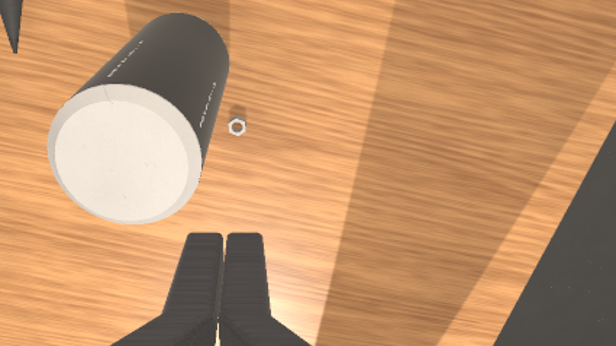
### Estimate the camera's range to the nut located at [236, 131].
31.8 cm

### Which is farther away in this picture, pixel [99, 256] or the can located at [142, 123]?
pixel [99, 256]

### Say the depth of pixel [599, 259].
118.8 cm

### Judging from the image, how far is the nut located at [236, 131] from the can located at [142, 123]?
14.4 cm

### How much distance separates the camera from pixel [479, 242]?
36.5 cm

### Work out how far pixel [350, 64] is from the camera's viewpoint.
30.7 cm

